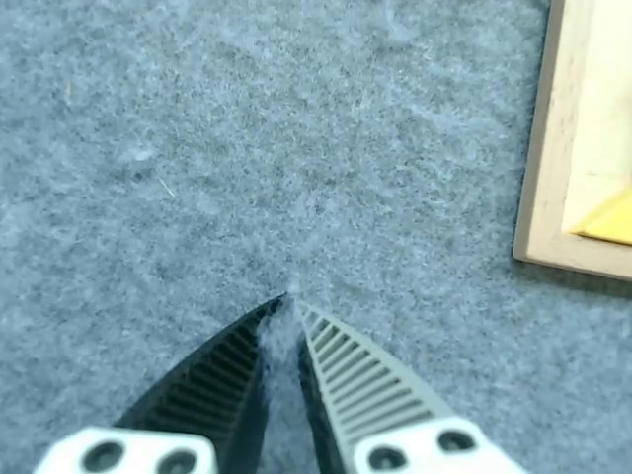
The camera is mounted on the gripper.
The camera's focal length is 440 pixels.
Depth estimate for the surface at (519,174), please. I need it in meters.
Approx. 0.13 meters

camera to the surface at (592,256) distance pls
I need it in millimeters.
Approx. 119 millimeters

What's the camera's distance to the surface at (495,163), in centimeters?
Approx. 13 centimeters

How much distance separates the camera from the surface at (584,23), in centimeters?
Approx. 13 centimeters

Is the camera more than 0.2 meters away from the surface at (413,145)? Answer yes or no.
No

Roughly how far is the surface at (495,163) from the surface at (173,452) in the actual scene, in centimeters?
Approx. 11 centimeters

